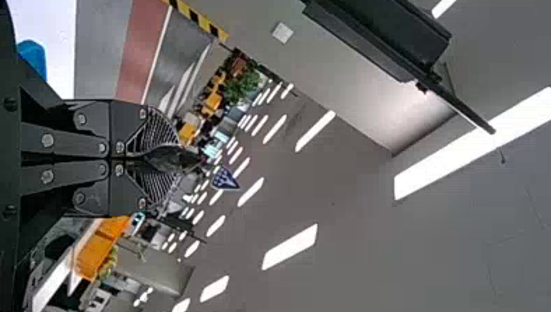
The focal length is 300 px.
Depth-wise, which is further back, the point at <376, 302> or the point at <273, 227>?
the point at <273, 227>

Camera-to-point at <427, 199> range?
about 223 cm

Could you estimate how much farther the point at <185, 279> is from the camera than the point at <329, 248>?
about 337 cm

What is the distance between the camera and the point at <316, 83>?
about 261 cm

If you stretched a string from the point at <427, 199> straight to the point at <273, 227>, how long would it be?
about 270 cm

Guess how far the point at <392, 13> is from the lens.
about 148 cm

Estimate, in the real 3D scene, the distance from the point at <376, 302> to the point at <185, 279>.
about 526 cm

